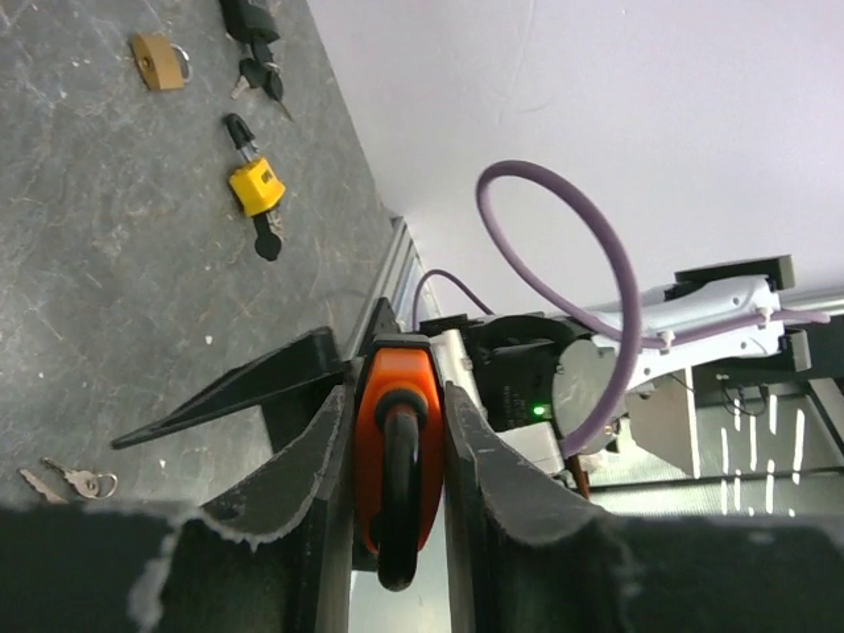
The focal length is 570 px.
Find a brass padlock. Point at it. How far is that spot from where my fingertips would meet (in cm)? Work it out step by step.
Where the fingertips would meet: pixel (401, 389), depth ≈ 14.9 cm
Brass padlock: pixel (160, 58), depth ≈ 39.9 cm
Forward = object depth - fingertip depth = 39.9 - 14.9 = 25.0 cm
Right of the fingertips ≈ -17.3 cm
Down from the fingertips ≈ -20.2 cm
Distance = sqrt(forward^2 + right^2 + down^2) = sqrt(25.0^2 + (-17.3)^2 + (-20.2)^2) = 36.5 cm
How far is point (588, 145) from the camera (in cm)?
80.0
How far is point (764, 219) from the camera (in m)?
0.830
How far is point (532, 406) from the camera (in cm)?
28.2
